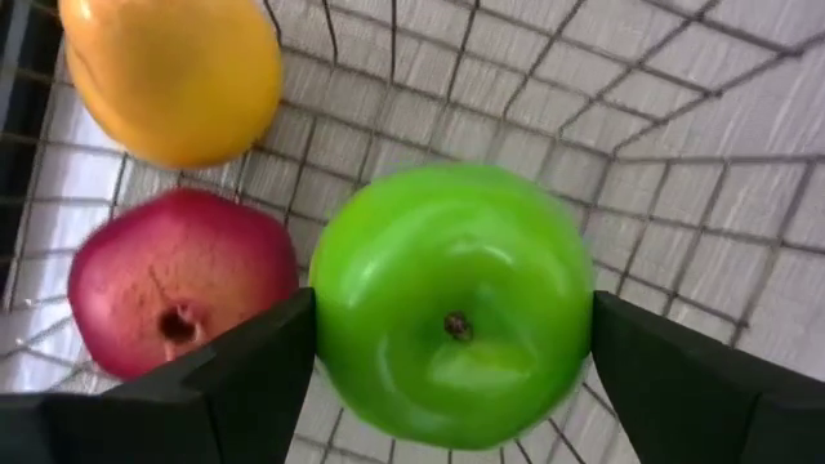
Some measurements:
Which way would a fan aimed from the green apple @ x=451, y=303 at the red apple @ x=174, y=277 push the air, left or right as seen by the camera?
left
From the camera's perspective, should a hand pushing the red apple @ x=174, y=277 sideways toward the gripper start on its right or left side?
left
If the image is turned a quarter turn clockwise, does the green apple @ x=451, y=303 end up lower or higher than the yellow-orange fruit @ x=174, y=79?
lower
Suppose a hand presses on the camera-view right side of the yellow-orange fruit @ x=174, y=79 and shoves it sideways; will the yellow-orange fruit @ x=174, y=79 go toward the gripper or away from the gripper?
away from the gripper
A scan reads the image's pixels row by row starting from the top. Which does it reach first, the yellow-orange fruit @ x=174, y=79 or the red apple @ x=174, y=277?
the yellow-orange fruit
